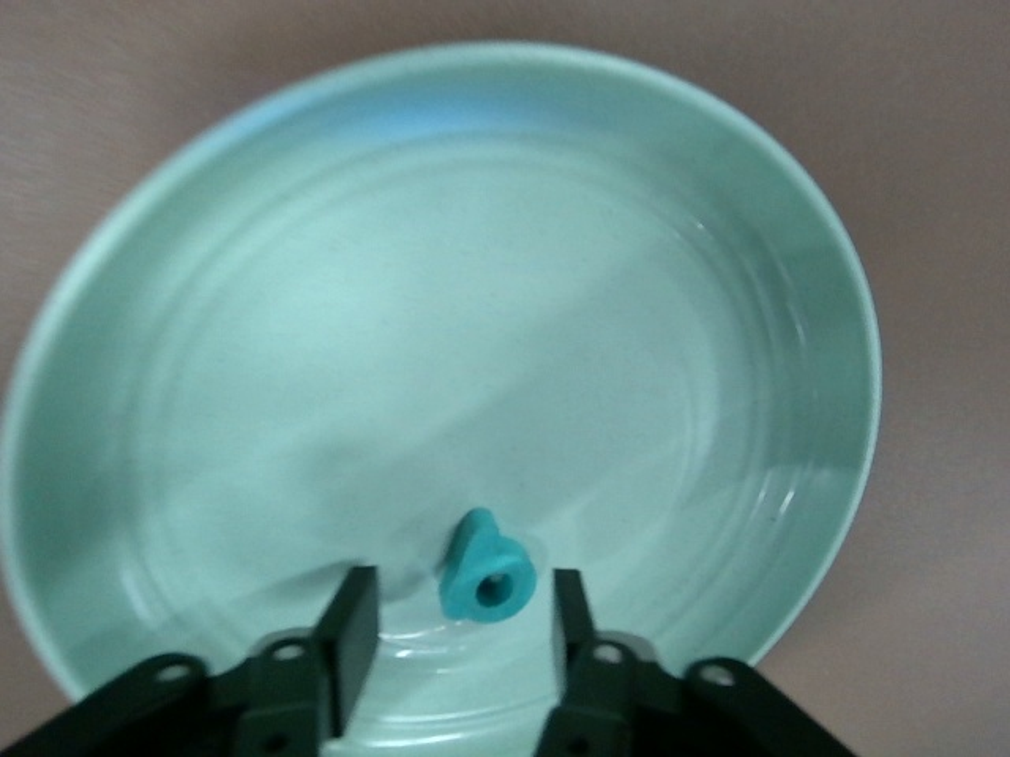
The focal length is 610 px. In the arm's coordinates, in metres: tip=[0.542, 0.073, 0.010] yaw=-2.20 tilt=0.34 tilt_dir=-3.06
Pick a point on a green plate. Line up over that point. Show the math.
Green plate: at (524, 283)
Where the gripper would land: (468, 600)
Offset right in the image ≈ 0.018 m
Offset up in the image ≈ 0.085 m
Image right, in the arm's axes = (cos(yaw), sin(yaw)) = (cos(-2.20), sin(-2.20)) = (-0.589, -0.808)
Image up, in the arm's axes = (-sin(yaw), cos(yaw)) = (0.808, -0.589)
Move = offset right · image right + offset up · image up = 0.018 · (-0.589, -0.808) + 0.085 · (0.808, -0.589) = (0.058, -0.065) m
New position = tip + move = (0.542, 0.073) + (0.058, -0.065) = (0.600, 0.008) m
Distance to move = √(0.058² + (-0.065)²) = 0.087 m
Already lined up (within 0.02 m)? 0.087 ≥ 0.02, so no
